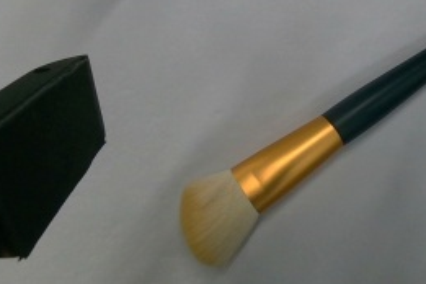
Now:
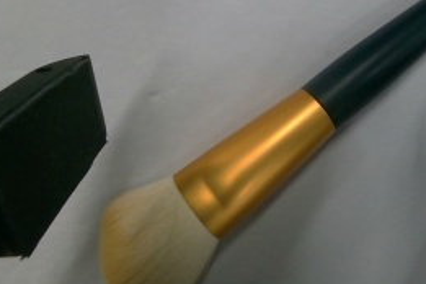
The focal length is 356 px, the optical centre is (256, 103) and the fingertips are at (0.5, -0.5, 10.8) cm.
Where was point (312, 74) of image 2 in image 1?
[330, 105]
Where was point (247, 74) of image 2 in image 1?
[283, 102]
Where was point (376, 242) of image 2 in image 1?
[372, 229]
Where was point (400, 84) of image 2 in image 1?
[394, 115]
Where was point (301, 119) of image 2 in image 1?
[320, 136]
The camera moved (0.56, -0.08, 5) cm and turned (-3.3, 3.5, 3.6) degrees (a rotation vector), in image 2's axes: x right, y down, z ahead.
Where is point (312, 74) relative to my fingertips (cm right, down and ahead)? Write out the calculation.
Same point in image 1: (330, 105)
Lens distortion: small
Without the rotation = (330, 105) rotated by (3.3, -3.5, -3.6) degrees = (307, 81)
Parallax in y = 81 - 74 = 7 px, too small to triangulate
Estimated depth ≈ 11.8 cm
Right of the camera = (x - centre x) * depth / focal length = (312 - 256) * 11.8 / 356 = 1.9 cm
Down from the camera = (y - centre y) * depth / focal length = (74 - 103) * 11.8 / 356 = -1.0 cm
Offset = (right, down, depth) - fingertips = (1.9, -1.0, 11.8) - (0.5, -0.5, 10.8) = (1.4, -0.5, 1.0) cm
If I closed now, would that point be between the fingertips? maybe
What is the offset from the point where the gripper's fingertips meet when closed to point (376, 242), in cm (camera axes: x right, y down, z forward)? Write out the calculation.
Same point in image 1: (372, 229)
Lens distortion: small
Without the rotation = (372, 229) rotated by (3.3, -3.5, -3.6) degrees = (353, 198)
Parallax in y = 198 - 242 = -44 px
Pixels from centre = 198 - 103 = 95 px
Depth = (focal length * move down - pixels from centre * move ahead) / parallax = (356 * (-0.08) - 95 * 5) / (-44) = (-28.48 - 475) / (-44) = -503.48 / (-44) = 11.4 cm
Right of the camera = (x - centre x) * depth / focal length = (376 - 256) * 11.4 / 356 = 3.8 cm
Down from the camera = (y - centre y) * depth / focal length = (242 - 103) * 11.4 / 356 = 4.5 cm
Offset = (right, down, depth) - fingertips = (3.8, 4.5, 11.4) - (0.5, -0.5, 10.8) = (3.3, 5.0, 0.6) cm
If I closed now, would that point be between the fingertips? no
